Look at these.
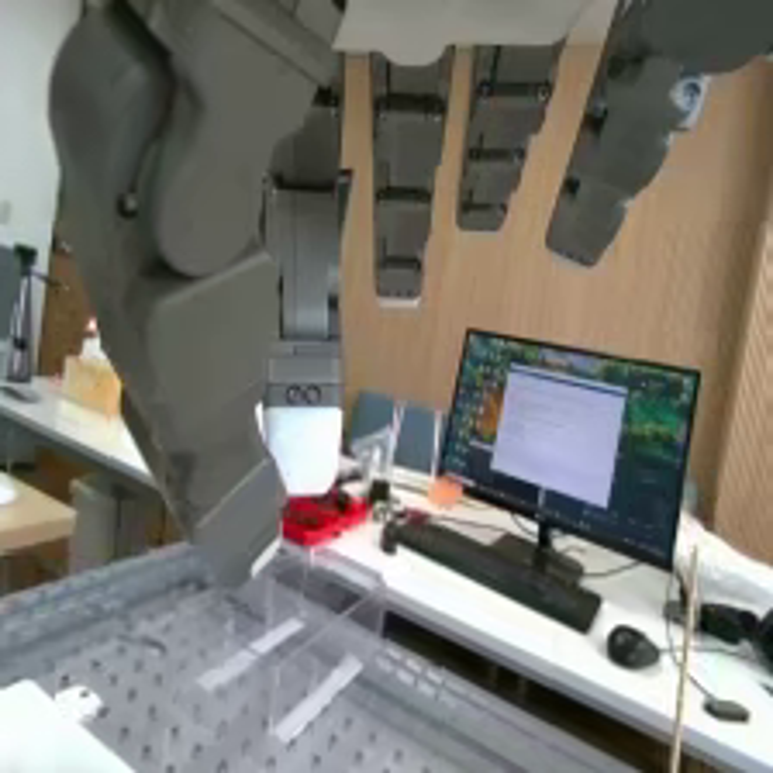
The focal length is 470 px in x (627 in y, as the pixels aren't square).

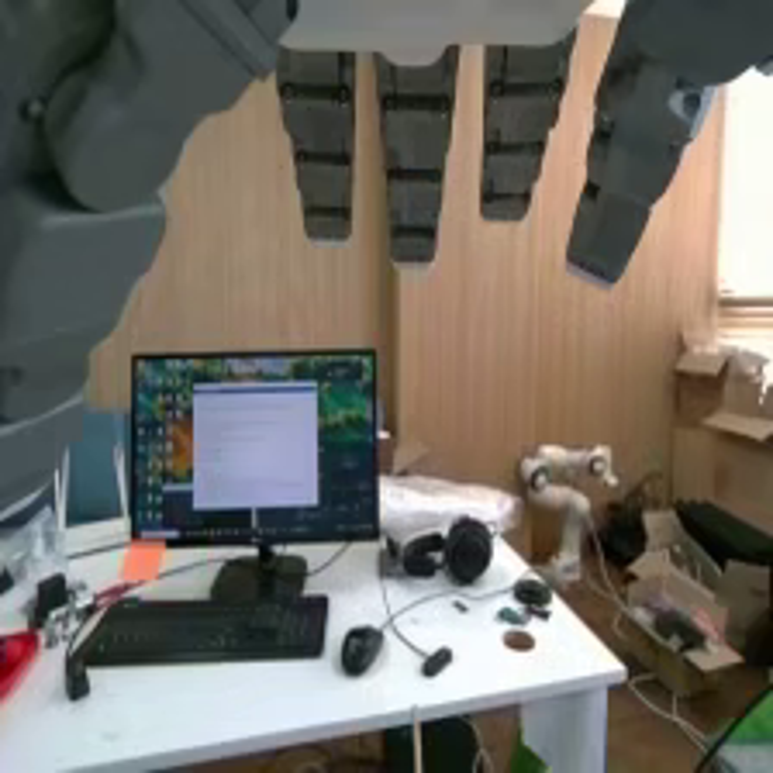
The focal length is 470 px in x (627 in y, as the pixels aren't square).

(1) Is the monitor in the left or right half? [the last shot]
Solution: Left
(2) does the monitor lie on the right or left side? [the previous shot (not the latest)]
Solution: Right
